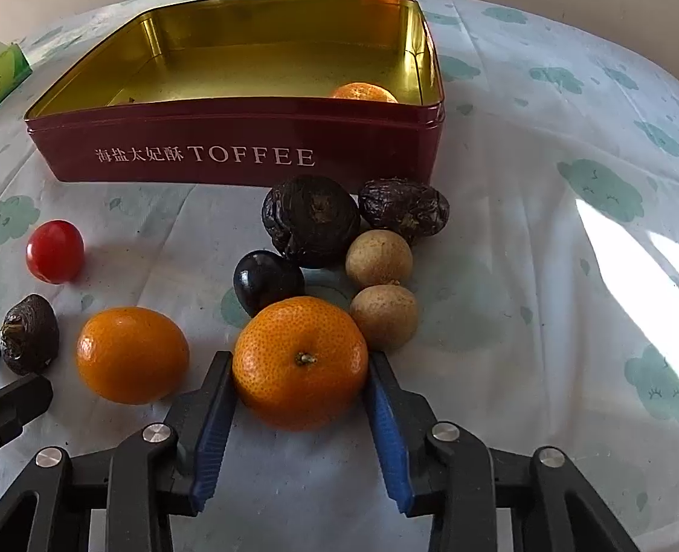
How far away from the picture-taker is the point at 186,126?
14.5 centimetres

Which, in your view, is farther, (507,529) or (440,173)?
(440,173)

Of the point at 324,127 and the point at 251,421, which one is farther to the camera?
the point at 324,127

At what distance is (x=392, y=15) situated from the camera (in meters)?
0.237

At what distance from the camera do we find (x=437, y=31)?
29.5 centimetres

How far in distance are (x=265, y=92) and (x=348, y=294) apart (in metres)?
0.162

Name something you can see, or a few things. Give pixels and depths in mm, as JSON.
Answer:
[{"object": "tangerine", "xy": [301, 361], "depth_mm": 99}, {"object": "red toffee tin", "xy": [240, 140], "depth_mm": 151}]

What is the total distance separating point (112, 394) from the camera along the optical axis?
0.102m

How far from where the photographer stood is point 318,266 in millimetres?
143

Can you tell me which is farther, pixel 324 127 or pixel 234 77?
pixel 234 77

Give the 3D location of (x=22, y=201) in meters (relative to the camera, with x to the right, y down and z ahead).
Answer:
(-0.209, -0.050, 0.178)

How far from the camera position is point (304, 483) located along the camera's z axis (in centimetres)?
10.9

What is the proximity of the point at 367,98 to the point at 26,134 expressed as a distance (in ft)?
0.968

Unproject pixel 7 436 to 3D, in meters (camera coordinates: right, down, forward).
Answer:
(-0.117, 0.061, 0.084)

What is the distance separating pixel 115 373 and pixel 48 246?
0.079 meters

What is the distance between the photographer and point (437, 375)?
0.129m

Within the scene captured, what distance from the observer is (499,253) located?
0.157 m

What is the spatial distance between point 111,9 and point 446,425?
0.682m
